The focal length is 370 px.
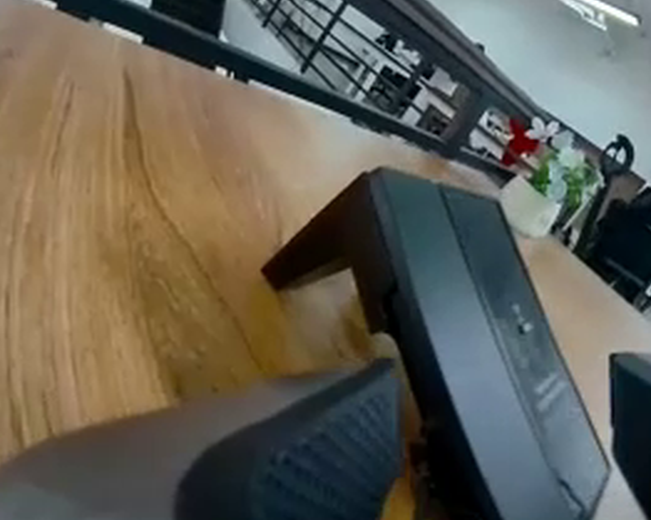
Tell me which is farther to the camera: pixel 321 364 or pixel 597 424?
pixel 597 424

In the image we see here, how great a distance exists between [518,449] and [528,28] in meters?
6.270

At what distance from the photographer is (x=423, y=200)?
170 mm

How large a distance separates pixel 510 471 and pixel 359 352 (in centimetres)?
10.8

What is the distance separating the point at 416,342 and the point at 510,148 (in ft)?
7.202

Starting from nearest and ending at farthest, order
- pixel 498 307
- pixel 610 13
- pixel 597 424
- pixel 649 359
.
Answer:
pixel 649 359 < pixel 498 307 < pixel 597 424 < pixel 610 13

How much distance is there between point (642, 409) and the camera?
6.2cm

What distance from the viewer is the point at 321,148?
0.429 m

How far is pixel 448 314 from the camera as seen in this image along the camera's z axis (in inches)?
5.93

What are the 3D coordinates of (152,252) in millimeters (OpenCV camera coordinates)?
(-88, -1, 207)

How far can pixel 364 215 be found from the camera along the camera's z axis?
0.163 metres

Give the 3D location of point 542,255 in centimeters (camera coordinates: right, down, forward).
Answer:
(34.1, 0.5, 54.2)

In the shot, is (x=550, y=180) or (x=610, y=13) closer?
(x=550, y=180)

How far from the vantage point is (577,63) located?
3.998 metres

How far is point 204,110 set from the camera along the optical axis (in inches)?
13.74

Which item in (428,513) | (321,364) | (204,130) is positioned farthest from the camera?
(204,130)

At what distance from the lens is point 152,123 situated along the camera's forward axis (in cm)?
28.7

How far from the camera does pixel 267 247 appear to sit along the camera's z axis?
257 mm

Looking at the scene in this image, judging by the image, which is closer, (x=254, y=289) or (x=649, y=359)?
(x=649, y=359)

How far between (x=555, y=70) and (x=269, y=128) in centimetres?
569.8

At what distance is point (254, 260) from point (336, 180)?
17.1 cm

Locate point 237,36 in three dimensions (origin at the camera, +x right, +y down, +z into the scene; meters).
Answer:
(-1.331, -2.746, 4.604)

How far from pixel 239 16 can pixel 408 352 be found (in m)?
5.680
